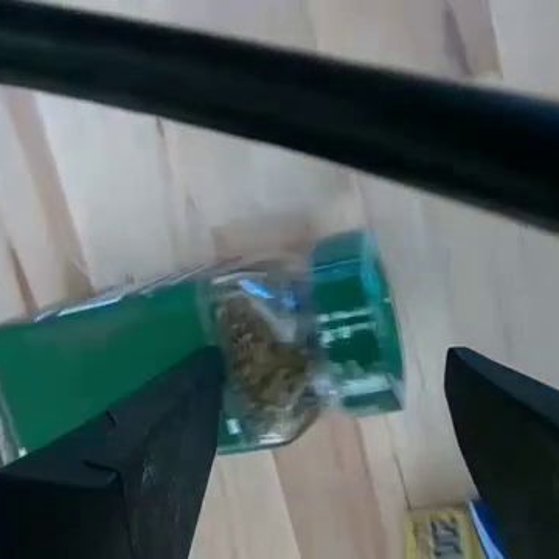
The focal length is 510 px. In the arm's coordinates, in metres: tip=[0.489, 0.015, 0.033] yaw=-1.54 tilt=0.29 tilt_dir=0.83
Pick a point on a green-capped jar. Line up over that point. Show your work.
Green-capped jar: at (247, 365)
Spot straight below the gripper: (341, 360)
Gap right in the image ≈ -0.020 m
Gap up in the image ≈ -0.001 m
Image right, in the arm's axes = (cos(yaw), sin(yaw)) = (cos(-1.54), sin(-1.54)) = (0.031, -1.000)
Image up, in the arm's axes = (-sin(yaw), cos(yaw)) = (1.000, 0.031)
Move = gap right * image right + gap up * image up = -0.020 * (0.031, -1.000) + (-0.001) * (1.000, 0.031) = (-0.002, 0.020) m
Goal = tip + move = (0.489, 0.015) + (-0.002, 0.020) = (0.487, 0.035) m
Distance to move = sqrt((-0.002)^2 + 0.020^2) = 0.02010 m
Lined up before moving (within 0.02 m)? 0.02010 >= 0.02, so no
